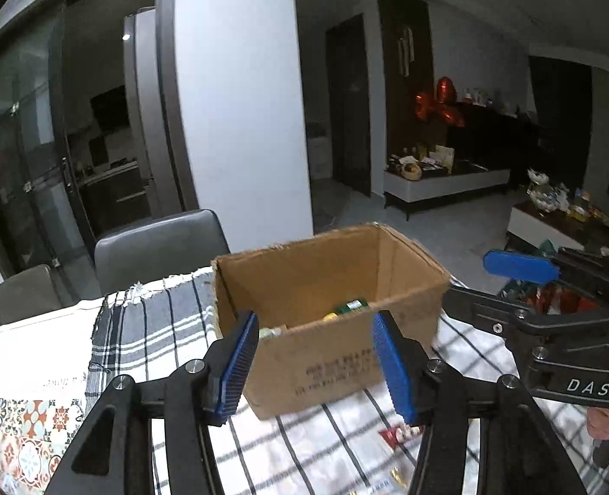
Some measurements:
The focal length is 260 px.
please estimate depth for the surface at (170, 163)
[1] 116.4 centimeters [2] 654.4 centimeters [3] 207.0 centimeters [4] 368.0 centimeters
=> [1]
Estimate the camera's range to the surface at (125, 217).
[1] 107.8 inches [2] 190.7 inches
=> [1]
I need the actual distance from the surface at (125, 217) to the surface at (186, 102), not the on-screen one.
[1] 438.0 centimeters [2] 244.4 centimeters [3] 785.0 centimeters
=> [2]
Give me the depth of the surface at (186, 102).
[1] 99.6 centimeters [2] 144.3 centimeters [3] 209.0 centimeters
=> [1]
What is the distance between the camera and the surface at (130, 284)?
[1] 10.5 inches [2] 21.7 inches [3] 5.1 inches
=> [2]
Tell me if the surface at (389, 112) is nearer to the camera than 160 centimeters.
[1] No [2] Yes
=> [1]
